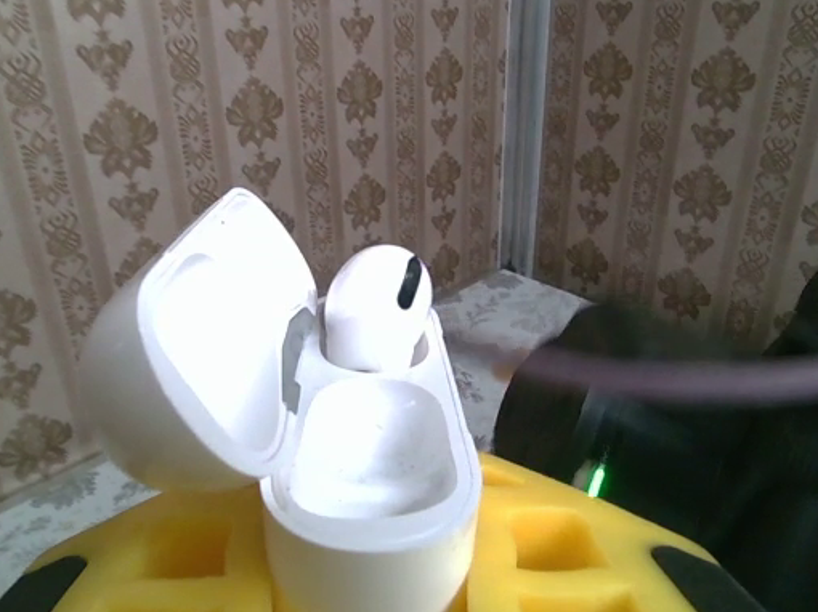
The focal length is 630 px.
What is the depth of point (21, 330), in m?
0.560
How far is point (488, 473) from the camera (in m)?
0.076
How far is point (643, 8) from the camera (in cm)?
74.3
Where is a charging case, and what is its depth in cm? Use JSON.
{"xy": [366, 511], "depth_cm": 5.7}
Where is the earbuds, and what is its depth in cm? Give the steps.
Pixel: (374, 306)
Edge pixels: (324, 307), (430, 307)
Span in pixels = 430 - 324 = 106 px
True span: about 1.5 cm
Distance = focal length * true span / span in pixels = 630 * 1.5 / 106 = 8.9 cm
